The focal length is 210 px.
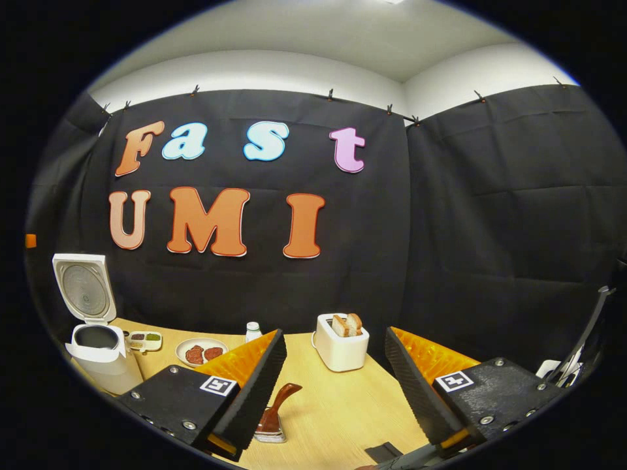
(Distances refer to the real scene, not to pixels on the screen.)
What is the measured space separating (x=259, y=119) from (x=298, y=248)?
70.1cm

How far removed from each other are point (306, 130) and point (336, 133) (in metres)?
0.146

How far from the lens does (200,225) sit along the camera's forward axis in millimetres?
774

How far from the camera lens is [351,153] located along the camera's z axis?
0.915 meters

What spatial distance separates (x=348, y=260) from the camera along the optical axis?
0.928 m

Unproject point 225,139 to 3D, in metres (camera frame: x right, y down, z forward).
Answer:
(-0.402, -0.478, 0.779)

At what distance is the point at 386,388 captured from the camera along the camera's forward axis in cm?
39.9

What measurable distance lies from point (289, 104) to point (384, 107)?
803mm

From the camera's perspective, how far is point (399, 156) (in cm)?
98.0

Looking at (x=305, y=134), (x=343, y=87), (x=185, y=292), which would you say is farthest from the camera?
(x=343, y=87)

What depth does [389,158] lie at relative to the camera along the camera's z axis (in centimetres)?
96.4

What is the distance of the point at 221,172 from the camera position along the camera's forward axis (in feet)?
2.580

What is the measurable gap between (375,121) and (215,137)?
82.0 cm

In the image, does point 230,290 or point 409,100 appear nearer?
point 230,290

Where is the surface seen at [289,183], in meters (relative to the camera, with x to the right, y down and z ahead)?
(-0.103, -0.248, 0.858)

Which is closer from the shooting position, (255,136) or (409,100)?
(255,136)

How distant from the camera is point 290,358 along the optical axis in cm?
59.5
